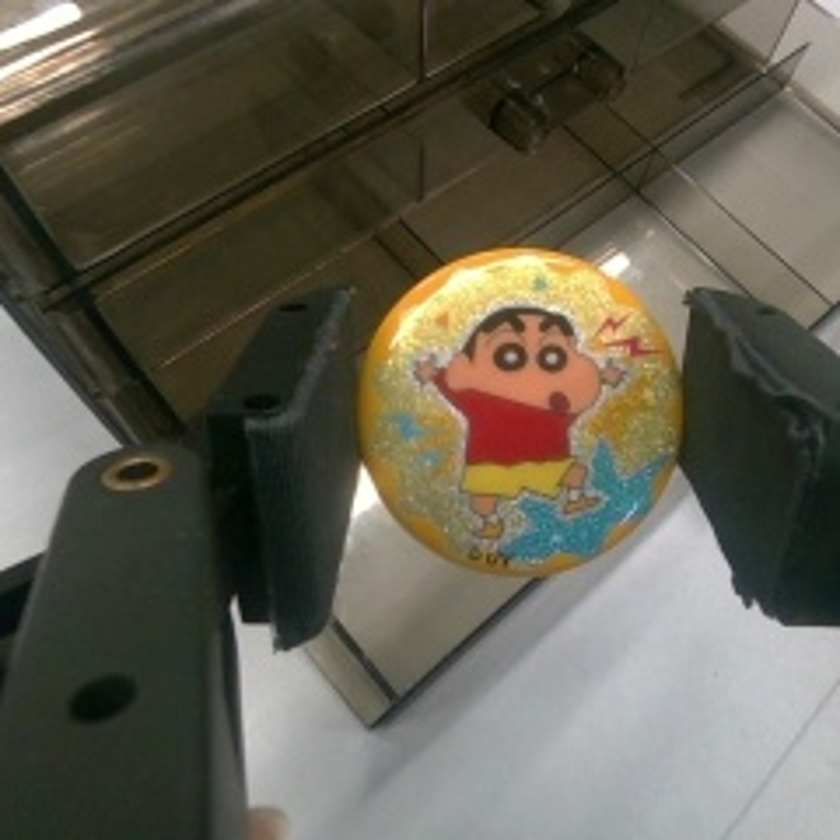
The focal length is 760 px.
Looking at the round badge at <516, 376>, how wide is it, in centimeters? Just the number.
4.5

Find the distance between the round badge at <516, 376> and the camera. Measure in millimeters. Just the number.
103

